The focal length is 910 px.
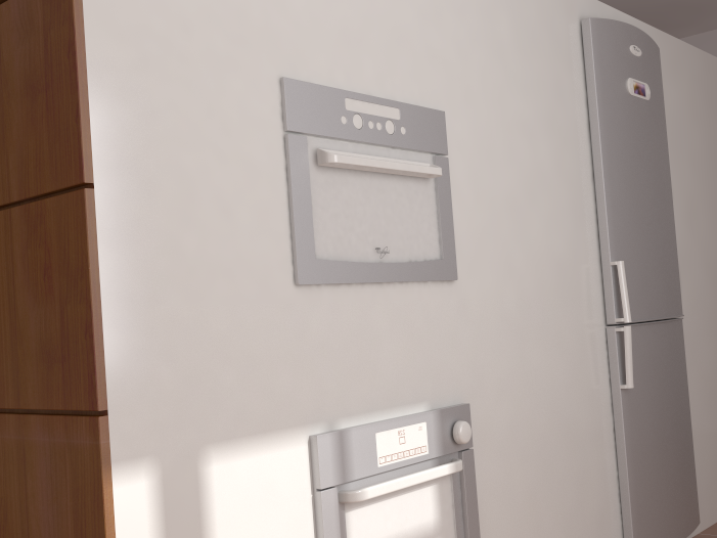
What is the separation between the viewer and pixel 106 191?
1.61 metres

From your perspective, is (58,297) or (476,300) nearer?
(58,297)

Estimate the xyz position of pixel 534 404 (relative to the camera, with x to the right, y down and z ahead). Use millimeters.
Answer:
(519, 400, 2691)

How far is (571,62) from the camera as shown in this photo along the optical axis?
3074mm

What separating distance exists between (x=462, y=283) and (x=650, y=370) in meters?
1.08

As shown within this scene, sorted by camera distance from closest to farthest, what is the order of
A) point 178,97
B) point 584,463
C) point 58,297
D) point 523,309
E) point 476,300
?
point 58,297, point 178,97, point 476,300, point 523,309, point 584,463

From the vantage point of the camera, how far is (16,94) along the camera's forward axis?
172 cm

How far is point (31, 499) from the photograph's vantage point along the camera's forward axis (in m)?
1.70

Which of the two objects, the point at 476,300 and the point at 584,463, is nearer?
the point at 476,300

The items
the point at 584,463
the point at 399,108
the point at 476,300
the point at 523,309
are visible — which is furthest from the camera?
the point at 584,463

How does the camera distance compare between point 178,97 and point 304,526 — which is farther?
point 304,526

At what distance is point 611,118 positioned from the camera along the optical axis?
124 inches

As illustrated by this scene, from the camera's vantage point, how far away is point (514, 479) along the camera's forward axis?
2.57 m

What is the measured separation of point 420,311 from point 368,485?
1.54ft

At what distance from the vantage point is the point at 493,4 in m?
2.72

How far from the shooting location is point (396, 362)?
86.9 inches

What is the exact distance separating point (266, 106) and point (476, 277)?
0.86 m

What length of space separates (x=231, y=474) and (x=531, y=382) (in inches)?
46.9

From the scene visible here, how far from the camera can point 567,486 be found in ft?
9.18

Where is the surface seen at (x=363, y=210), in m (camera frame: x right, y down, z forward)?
(0.01, -0.14, 2.15)

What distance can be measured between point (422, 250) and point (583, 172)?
997 millimetres

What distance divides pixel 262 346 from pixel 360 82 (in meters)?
0.72

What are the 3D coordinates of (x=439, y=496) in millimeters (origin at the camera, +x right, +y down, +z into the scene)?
(202, 571, 2275)
